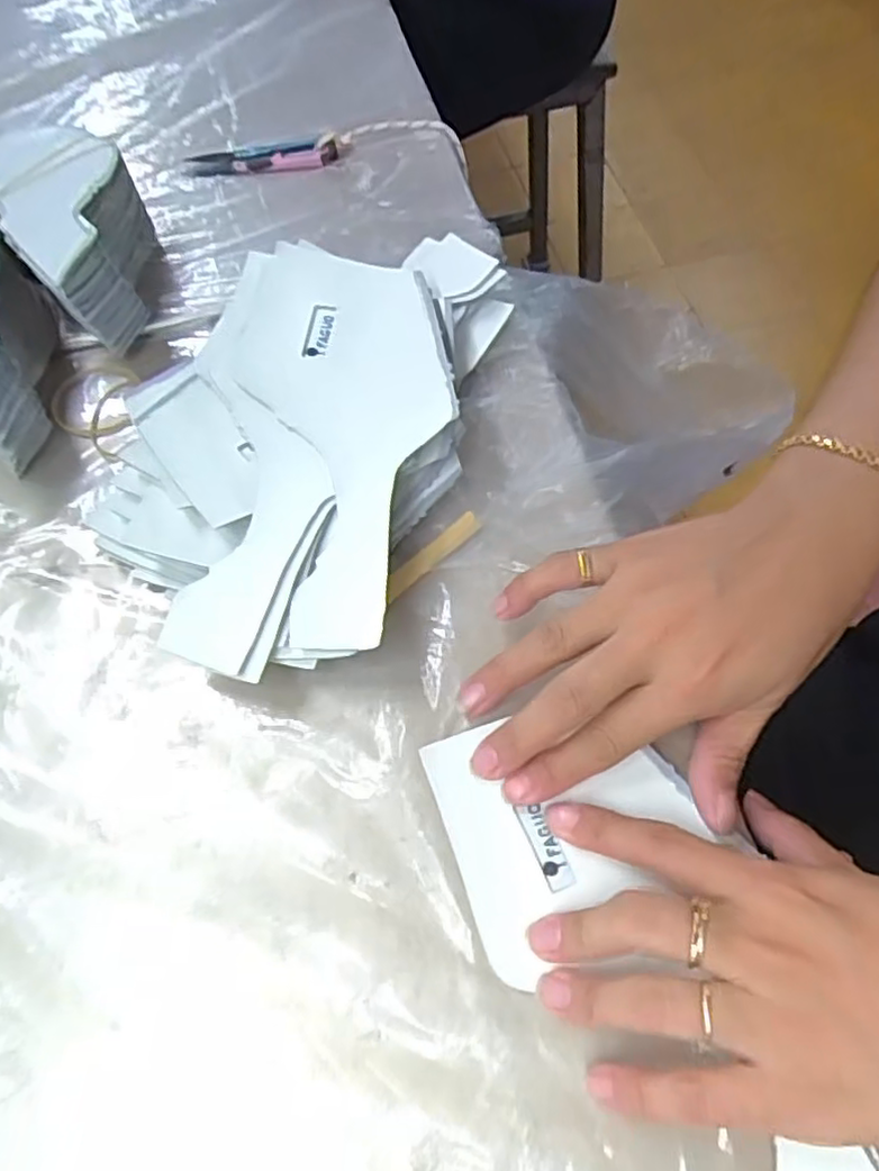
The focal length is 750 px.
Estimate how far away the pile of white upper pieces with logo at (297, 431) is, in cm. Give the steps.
Endpoints: (451, 235), (240, 682)
True span ≈ 24.2 cm
Span in pixels = √((451 − 240)² + (682 − 235)²) = 494 px
Distance = focal length × true span / span in pixels = 750 × 24.2 / 494 = 36.7 cm
